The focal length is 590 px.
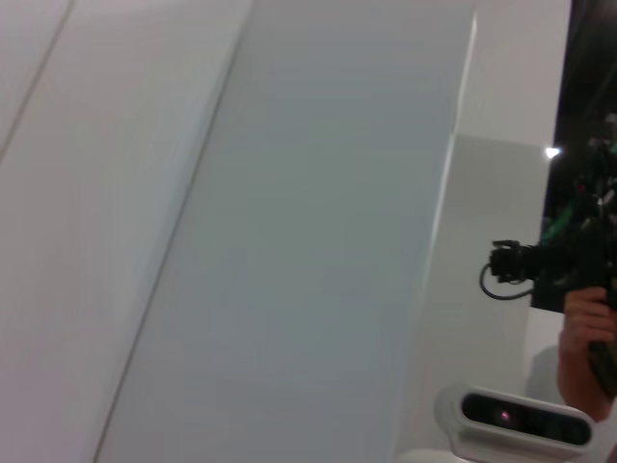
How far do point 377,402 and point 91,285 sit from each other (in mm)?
398

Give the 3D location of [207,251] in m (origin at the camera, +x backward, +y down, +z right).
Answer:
(-0.884, 0.026, -0.142)

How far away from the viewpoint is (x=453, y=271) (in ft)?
5.805

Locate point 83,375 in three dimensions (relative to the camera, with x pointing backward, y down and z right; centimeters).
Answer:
(-74.5, 17.8, -27.5)

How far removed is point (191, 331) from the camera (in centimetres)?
84.6

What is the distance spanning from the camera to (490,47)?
6.711 ft

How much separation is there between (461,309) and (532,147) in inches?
23.64

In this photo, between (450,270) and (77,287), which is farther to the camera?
(450,270)

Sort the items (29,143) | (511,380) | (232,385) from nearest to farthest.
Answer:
1. (29,143)
2. (232,385)
3. (511,380)

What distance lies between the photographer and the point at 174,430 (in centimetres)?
80.2

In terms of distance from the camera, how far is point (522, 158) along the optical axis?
1.895 metres

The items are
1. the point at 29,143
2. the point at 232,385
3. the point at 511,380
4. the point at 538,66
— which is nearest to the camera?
the point at 29,143

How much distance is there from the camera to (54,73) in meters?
0.606

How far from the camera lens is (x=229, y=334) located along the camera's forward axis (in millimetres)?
837

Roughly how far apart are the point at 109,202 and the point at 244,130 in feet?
0.928

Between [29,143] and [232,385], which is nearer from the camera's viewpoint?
[29,143]

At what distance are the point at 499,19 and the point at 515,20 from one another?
0.174 feet

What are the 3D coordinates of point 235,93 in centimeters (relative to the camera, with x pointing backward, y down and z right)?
(-97.6, -23.4, -11.0)

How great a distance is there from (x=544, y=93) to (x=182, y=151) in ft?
4.916

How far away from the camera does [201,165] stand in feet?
3.075

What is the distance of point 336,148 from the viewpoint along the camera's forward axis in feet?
2.972

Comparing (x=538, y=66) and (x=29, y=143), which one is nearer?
(x=29, y=143)

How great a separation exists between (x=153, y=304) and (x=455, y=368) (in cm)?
105.0
